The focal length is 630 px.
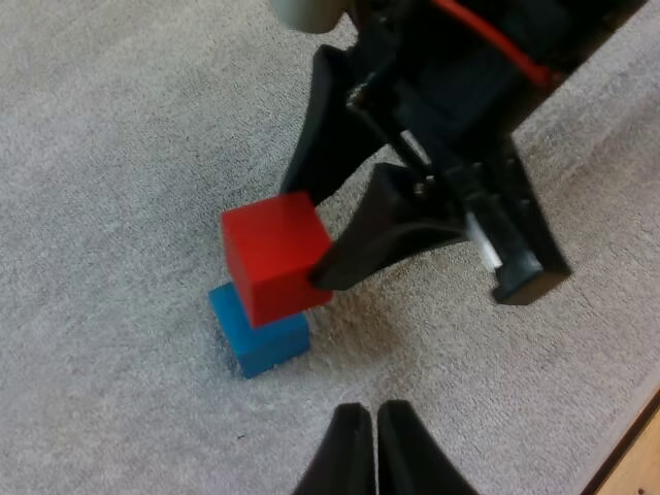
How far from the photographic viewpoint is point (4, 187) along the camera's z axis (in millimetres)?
407

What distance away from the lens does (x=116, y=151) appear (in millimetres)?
419

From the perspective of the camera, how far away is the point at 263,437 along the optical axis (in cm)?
33.2

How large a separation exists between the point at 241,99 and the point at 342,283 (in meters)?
0.23

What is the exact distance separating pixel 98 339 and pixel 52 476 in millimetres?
75

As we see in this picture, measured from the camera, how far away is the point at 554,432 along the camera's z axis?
13.06 inches

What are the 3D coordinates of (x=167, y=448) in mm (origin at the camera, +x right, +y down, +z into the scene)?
(-92, 99, 330)

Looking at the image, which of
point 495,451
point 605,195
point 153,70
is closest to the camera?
point 495,451

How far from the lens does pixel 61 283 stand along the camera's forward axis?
1.230ft

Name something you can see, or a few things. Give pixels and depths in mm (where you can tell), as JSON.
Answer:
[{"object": "red cube", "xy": [273, 259], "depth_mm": 253}, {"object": "blue cube", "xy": [259, 335]}]

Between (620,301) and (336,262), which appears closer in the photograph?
(336,262)

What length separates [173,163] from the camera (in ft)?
1.36

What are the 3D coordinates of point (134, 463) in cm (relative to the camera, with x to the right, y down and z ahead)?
(-10.8, 10.6, 32.7)

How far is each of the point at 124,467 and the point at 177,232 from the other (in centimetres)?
14.0

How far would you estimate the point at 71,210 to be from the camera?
1.307 ft

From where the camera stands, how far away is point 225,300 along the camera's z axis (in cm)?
32.4

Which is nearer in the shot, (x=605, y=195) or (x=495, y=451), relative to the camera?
(x=495, y=451)

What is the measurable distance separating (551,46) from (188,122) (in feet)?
1.01
